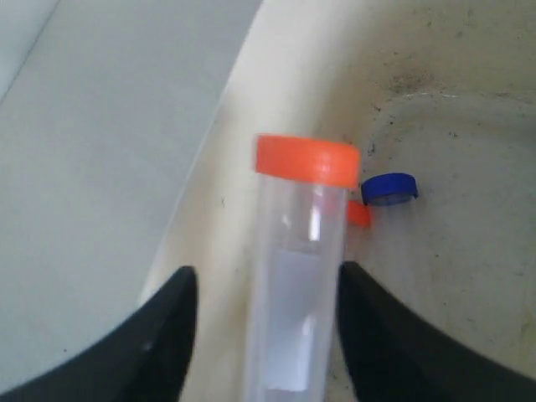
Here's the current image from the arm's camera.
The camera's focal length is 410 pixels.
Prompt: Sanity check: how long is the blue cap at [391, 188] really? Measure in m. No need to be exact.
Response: 0.04 m

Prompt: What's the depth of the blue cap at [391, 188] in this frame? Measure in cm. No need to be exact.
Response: 27 cm

